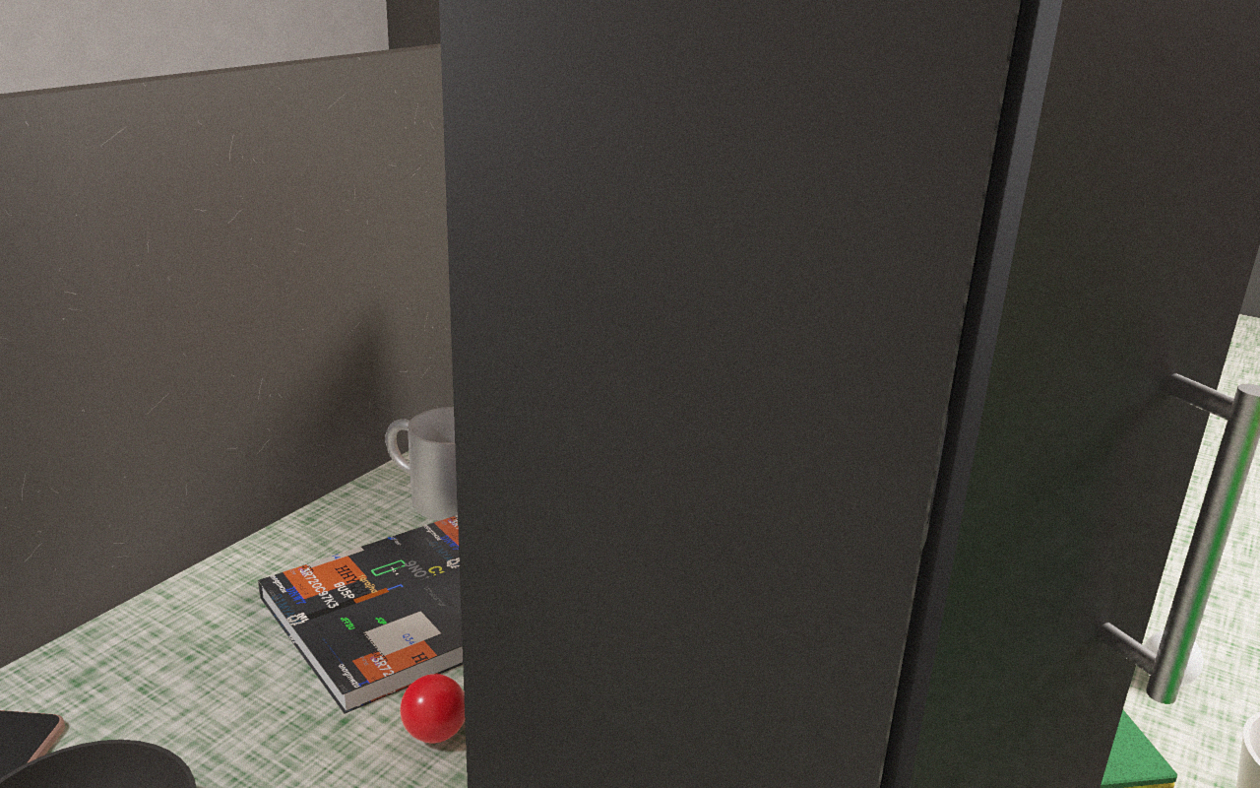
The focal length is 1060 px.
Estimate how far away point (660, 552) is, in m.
0.42
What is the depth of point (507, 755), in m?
0.51
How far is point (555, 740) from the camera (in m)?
0.49
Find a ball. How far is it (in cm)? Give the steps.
Location: (433, 708)
Opposite edges: (432, 675), (432, 742)
Apparent span = 742 − 675 = 67 px
Physical span ≈ 4.1 cm
Depth = focal length × physical span ÷ apparent span = 1060 × 4.1 ÷ 67 = 64.9 cm
